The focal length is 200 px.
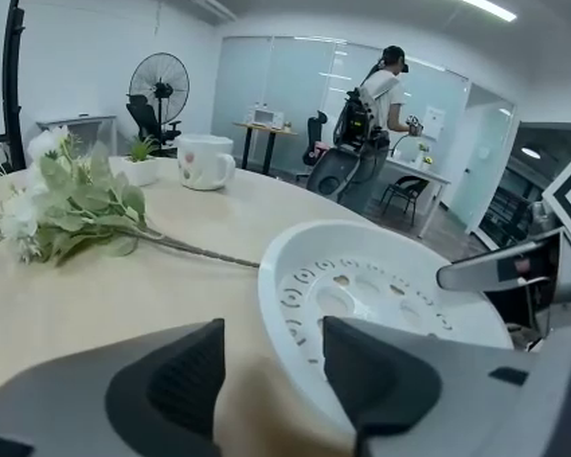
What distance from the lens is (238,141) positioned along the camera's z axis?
12.330ft

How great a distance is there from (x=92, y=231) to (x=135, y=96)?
9.811ft

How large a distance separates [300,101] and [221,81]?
67.73 inches

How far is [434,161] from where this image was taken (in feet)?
9.20

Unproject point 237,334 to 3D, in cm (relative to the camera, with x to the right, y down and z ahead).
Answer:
(-3.3, 7.4, 13.0)

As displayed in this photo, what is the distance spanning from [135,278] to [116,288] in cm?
1.8

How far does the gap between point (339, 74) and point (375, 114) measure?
230.9 cm

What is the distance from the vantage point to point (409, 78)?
2.45 m

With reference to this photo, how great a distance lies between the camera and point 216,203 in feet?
0.99

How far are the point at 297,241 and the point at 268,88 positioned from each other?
3.91m

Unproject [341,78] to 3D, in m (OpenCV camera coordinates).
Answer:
(0.938, -2.382, 2.747)

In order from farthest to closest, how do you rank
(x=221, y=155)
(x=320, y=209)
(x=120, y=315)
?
1. (x=320, y=209)
2. (x=221, y=155)
3. (x=120, y=315)

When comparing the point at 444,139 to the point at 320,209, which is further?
the point at 444,139

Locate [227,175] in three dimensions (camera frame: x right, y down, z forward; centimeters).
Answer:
(-9.8, -9.1, 32.9)

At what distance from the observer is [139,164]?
0.903 feet

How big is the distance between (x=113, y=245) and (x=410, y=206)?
379.0cm

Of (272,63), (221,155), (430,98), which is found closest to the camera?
(221,155)

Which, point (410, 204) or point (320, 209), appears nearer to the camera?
point (320, 209)

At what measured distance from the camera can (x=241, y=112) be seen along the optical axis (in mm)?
3484

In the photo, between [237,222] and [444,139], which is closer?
[237,222]

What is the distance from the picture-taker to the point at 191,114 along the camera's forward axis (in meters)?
3.33

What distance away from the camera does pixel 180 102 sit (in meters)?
1.89

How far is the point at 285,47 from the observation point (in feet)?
9.04
